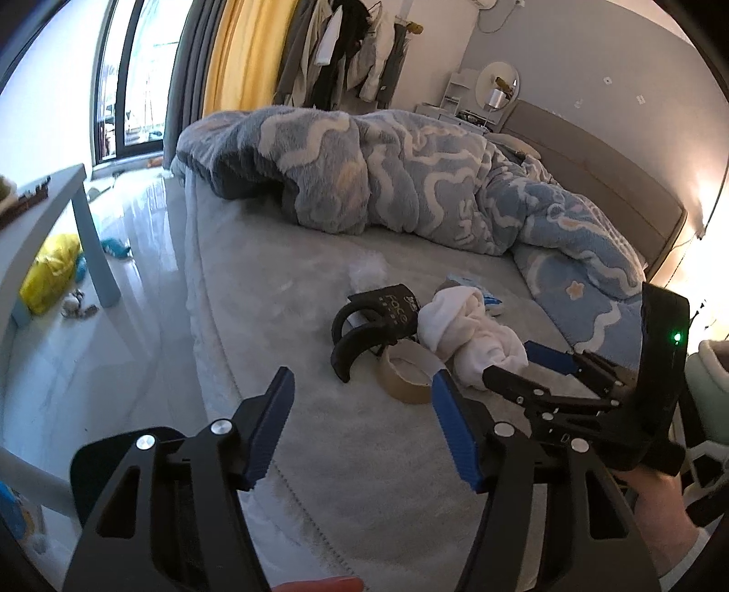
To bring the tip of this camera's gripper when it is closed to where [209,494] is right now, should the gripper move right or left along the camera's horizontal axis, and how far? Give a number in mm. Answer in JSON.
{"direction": "left", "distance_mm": 36}

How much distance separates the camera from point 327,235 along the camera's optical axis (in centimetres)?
36.0

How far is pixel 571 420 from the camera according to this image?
4.49 inches

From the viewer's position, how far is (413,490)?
148 millimetres

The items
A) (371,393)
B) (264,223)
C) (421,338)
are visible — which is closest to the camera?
(371,393)

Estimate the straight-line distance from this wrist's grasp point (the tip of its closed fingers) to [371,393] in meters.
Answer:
0.072

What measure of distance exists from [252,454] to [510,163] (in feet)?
2.274

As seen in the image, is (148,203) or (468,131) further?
(148,203)

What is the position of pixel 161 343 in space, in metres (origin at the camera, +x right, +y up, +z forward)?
(-0.545, -0.113, 0.613)

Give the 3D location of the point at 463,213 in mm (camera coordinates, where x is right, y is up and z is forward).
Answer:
(159, 139, 406)

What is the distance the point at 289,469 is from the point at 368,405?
7.1cm

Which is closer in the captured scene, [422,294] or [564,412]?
[564,412]

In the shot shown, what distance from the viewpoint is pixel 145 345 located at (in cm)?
58.9

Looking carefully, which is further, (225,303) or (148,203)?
(148,203)

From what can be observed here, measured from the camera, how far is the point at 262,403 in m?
0.092

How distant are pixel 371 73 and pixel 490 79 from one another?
1126 millimetres

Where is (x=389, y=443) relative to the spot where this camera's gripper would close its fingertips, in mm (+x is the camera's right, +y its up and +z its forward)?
(19, -59, 38)

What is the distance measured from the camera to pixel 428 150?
0.404 meters

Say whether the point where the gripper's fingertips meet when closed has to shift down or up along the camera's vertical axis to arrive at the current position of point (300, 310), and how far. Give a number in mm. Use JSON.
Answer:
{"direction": "up", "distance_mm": 27}

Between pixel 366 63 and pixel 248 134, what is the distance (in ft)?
6.114

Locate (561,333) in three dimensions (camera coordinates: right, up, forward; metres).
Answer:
(0.303, -0.048, 0.347)

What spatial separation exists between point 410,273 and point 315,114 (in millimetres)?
229

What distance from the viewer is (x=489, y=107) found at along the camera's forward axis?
1.702 m

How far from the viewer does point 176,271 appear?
0.806 meters

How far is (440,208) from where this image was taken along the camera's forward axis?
1.259ft

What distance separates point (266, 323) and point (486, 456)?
19.7 cm

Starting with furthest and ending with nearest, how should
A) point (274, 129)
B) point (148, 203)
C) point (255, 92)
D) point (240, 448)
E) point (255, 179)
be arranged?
point (255, 92) > point (148, 203) > point (255, 179) > point (274, 129) > point (240, 448)
